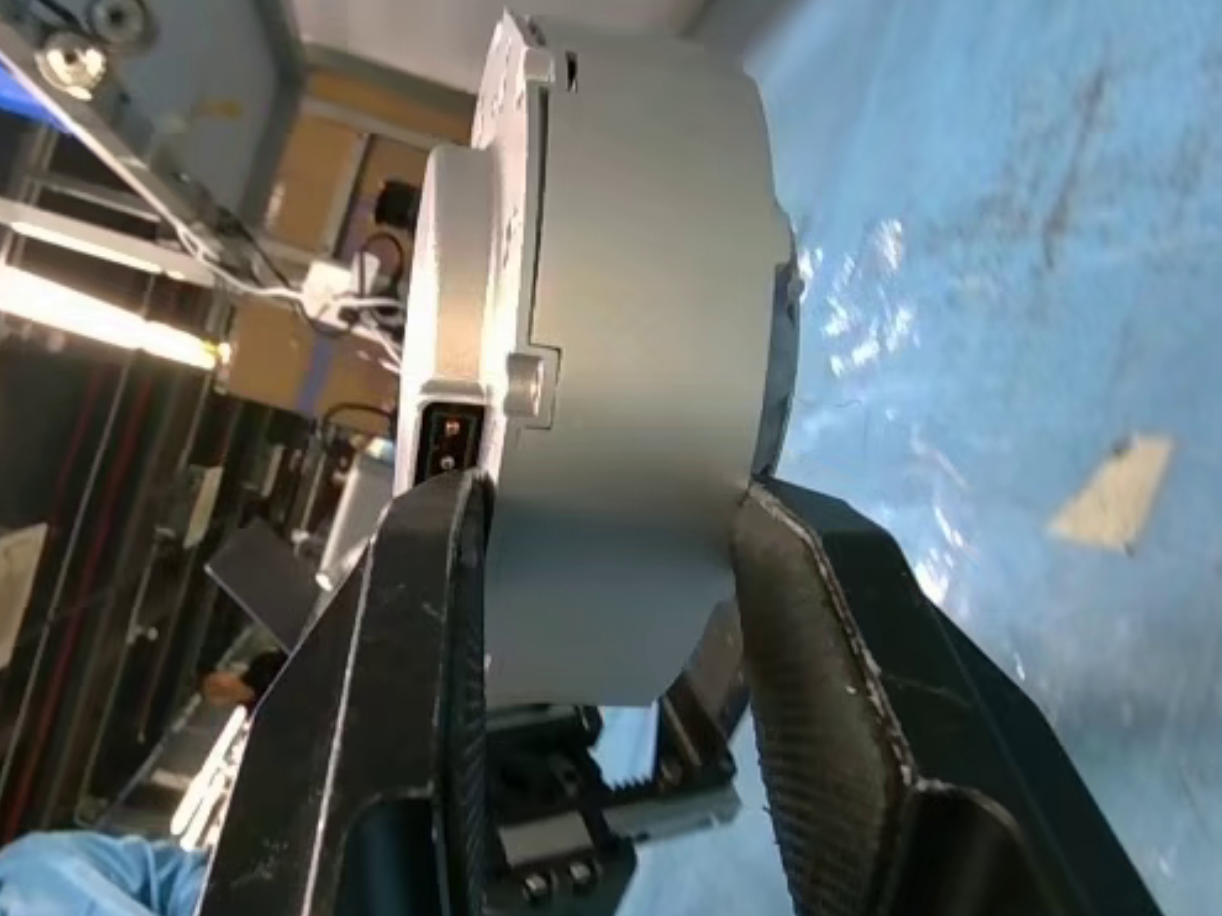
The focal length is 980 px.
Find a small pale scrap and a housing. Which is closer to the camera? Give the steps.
Small pale scrap: at (1114, 497), depth: about 20.3 cm
Housing: at (620, 386), depth: about 9.4 cm
Comparison: 9.4 < 20.3
Answer: housing
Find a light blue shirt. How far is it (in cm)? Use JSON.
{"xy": [82, 912], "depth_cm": 111.3}
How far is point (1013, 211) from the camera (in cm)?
27.1
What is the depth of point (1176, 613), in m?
0.180
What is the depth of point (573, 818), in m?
0.192
